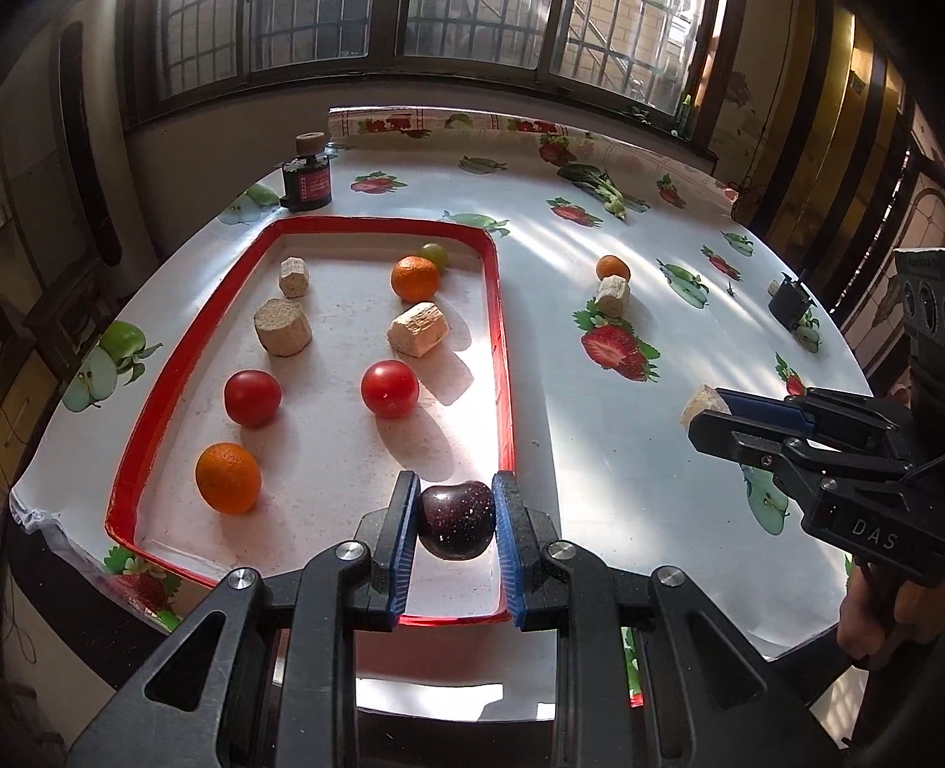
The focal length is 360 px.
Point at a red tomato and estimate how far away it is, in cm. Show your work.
Position in the image: (388, 389)
Edges: (360, 389), (420, 389)
Apparent span = 420 − 360 = 60 px
True span ≈ 3.2 cm
Depth = focal length × true span / apparent span = 360 × 3.2 / 60 = 19.2 cm
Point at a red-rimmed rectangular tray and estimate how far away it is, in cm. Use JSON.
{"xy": [499, 355], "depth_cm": 21.4}
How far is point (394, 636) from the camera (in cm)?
13.1
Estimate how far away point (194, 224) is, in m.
1.409
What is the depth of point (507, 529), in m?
0.090
